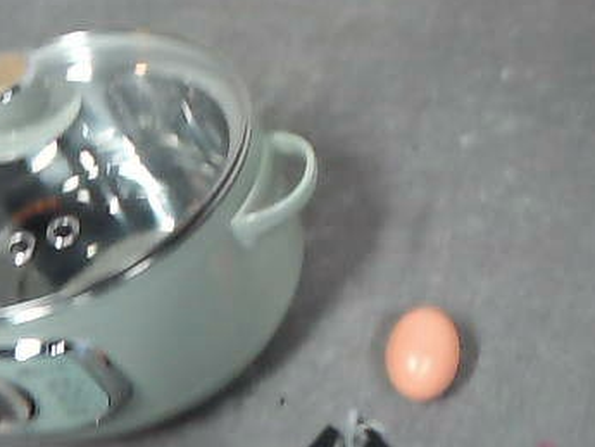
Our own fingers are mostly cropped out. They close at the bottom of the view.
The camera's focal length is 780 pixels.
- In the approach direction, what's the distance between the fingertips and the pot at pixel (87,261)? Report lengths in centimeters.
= 38.4
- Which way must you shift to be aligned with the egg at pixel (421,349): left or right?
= right
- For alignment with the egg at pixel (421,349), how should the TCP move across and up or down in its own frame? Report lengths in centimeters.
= right: 3.7, then down: 11.5
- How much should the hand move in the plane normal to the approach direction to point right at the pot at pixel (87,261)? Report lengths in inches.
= left: 7.1, then down: 3.9
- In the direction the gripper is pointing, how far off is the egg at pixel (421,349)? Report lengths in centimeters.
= 28.0
